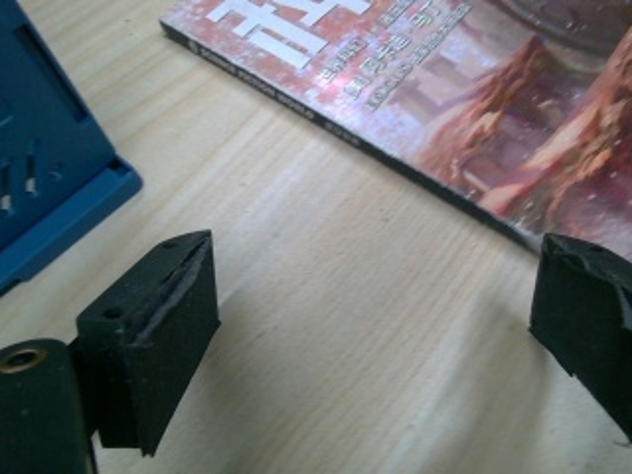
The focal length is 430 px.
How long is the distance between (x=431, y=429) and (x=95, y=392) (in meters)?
0.066

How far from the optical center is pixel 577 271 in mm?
75

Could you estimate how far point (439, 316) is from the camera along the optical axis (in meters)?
0.103

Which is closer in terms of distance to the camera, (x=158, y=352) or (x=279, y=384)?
(x=158, y=352)

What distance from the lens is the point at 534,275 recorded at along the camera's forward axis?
0.351ft

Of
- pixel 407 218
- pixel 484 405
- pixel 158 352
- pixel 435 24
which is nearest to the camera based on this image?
pixel 158 352

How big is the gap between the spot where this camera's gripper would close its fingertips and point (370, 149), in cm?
3.5

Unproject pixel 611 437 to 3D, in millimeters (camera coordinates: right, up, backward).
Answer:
(64, -43, -89)

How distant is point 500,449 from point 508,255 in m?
0.047

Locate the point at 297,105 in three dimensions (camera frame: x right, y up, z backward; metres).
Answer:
(-0.006, 0.041, -0.134)

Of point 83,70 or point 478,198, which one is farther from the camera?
point 83,70

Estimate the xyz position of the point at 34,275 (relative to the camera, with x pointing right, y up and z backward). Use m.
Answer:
(-0.070, -0.010, -0.110)

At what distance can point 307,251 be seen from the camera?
11.2cm

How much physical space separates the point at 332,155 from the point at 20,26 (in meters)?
0.076

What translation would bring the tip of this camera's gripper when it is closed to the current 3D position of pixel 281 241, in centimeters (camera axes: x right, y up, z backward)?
(-2.5, 0.6, -0.1)

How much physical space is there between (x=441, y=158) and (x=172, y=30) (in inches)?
4.10

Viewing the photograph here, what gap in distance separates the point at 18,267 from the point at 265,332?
61 millimetres

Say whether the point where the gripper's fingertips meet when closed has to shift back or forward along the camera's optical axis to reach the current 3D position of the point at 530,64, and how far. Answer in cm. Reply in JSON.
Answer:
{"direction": "forward", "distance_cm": 2.1}

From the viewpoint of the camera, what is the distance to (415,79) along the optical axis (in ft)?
0.432

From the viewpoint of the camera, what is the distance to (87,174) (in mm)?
112

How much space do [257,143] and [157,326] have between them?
0.252ft

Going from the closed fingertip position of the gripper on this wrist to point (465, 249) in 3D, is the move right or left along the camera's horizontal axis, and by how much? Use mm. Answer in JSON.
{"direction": "right", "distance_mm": 23}

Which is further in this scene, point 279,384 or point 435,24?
point 435,24

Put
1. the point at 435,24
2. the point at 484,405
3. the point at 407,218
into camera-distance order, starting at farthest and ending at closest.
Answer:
the point at 435,24, the point at 407,218, the point at 484,405

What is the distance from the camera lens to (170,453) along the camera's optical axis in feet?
0.300

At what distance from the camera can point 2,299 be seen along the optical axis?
0.356 feet

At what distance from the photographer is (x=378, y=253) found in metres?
0.111
